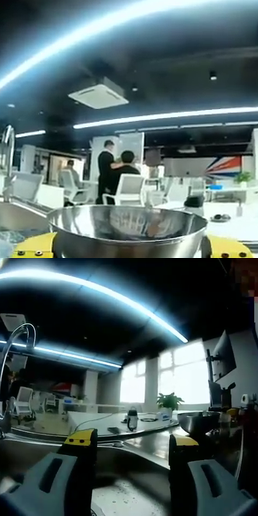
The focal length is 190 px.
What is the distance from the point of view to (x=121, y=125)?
5.163m

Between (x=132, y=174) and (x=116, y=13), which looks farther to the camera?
(x=132, y=174)

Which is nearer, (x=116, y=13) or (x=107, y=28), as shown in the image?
(x=116, y=13)

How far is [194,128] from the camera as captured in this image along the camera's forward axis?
4981mm

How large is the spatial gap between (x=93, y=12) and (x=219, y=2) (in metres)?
1.439

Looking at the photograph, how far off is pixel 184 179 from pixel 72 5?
4625 millimetres

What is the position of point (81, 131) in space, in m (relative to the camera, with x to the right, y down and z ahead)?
(-1.363, 0.054, 5.409)

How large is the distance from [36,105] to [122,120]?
2.184 meters

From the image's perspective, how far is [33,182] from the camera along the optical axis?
108.0cm

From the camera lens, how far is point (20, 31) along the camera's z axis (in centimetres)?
211.8

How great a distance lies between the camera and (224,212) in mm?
895

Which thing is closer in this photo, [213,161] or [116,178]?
[116,178]

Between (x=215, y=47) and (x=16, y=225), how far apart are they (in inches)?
112.63

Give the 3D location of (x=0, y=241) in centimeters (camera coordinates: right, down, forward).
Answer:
(-24.6, 20.4, 25.6)

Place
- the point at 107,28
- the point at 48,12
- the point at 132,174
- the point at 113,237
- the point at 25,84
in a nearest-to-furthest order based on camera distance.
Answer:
the point at 113,237
the point at 48,12
the point at 107,28
the point at 132,174
the point at 25,84

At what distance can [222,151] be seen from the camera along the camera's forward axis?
4987mm

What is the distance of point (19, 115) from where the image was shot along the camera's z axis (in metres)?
4.805

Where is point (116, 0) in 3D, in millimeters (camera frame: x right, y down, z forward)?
(-148, -1441, 1804)

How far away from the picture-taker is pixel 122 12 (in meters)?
1.917

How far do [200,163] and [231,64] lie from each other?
326.4 cm

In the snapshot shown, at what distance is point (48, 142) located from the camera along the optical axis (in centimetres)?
564.5

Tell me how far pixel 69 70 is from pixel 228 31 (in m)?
2.534

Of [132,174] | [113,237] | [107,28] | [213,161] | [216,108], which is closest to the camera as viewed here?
[113,237]
